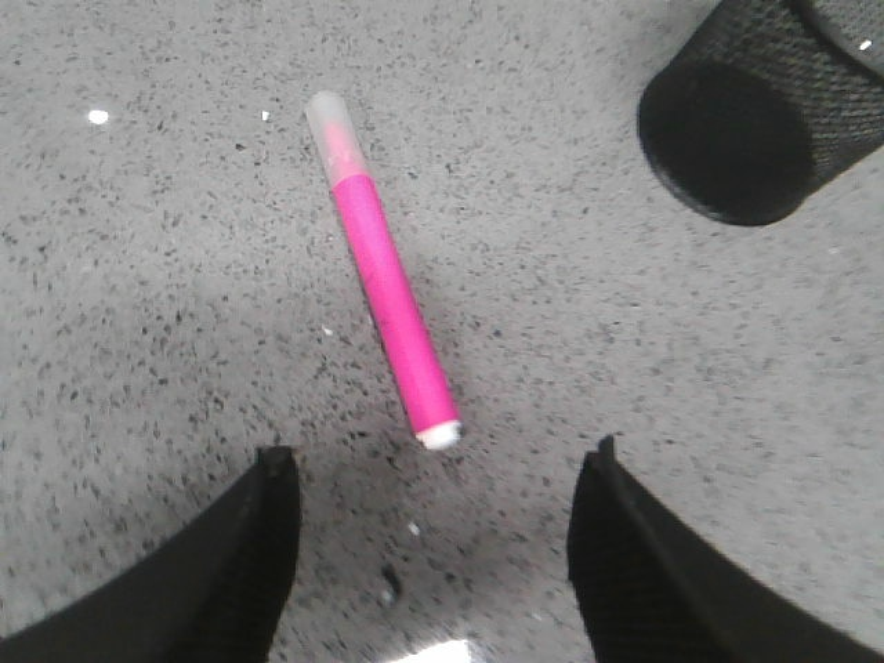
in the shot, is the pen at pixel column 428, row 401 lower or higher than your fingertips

higher

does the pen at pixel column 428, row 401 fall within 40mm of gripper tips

nope

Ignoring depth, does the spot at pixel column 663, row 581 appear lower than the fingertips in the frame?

yep

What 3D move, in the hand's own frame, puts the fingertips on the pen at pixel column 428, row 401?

3mm left; 35mm down; 98mm forward

